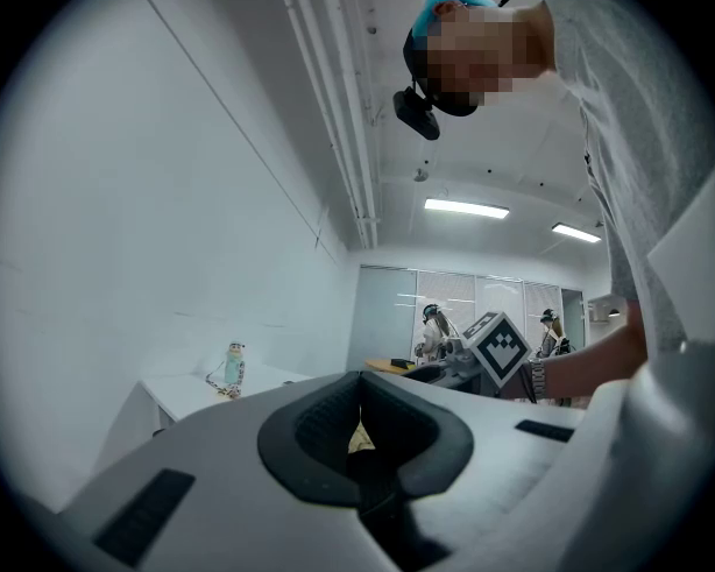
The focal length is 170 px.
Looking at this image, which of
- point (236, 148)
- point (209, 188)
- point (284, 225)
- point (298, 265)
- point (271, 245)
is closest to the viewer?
point (209, 188)

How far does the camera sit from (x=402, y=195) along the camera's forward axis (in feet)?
10.14

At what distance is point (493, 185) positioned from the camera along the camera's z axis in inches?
90.74

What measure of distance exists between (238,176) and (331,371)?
2.82 metres

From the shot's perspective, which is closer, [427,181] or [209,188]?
[209,188]

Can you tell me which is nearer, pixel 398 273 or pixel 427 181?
pixel 427 181

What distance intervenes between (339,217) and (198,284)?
98.23 inches

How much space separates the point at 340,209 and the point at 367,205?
0.77 metres

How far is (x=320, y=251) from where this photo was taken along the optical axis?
224.9 cm

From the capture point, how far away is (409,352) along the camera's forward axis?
9.454 feet

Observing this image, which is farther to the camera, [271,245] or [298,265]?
[298,265]

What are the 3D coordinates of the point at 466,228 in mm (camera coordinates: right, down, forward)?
(2298, -1214, 3279)

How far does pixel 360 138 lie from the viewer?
1329 mm

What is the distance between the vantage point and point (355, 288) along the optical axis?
3.34 m

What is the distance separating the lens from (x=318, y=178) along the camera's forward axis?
1984 millimetres

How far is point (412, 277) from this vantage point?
3.23 metres

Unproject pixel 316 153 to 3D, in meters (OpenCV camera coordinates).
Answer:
(-0.499, -1.606, 1.806)

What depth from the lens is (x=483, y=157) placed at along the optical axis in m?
2.06

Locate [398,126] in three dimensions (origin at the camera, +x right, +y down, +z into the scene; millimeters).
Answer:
(597, -2331, 2012)

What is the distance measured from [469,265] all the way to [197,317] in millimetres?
3898

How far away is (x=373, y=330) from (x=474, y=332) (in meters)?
2.98

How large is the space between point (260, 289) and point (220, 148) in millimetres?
962

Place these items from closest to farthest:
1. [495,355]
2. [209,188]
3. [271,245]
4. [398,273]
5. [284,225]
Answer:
1. [495,355]
2. [209,188]
3. [271,245]
4. [284,225]
5. [398,273]
